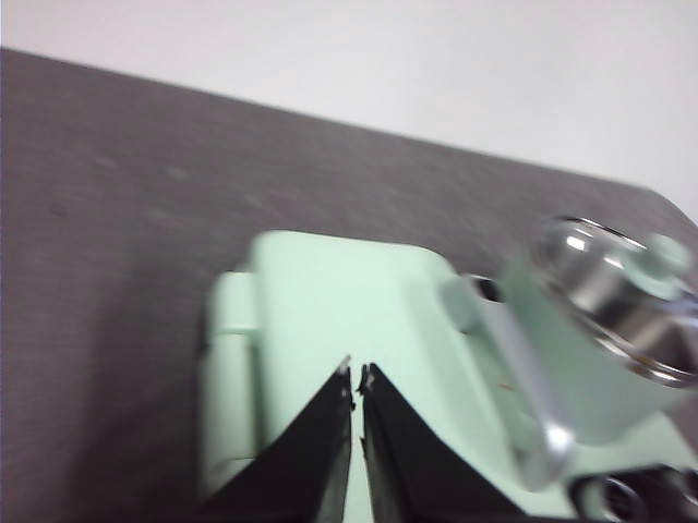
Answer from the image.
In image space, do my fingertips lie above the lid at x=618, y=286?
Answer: no
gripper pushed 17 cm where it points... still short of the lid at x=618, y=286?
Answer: yes
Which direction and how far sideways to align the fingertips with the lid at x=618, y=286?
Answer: right: 7 in
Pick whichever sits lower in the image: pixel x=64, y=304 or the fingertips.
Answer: the fingertips
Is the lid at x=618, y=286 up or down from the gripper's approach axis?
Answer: down
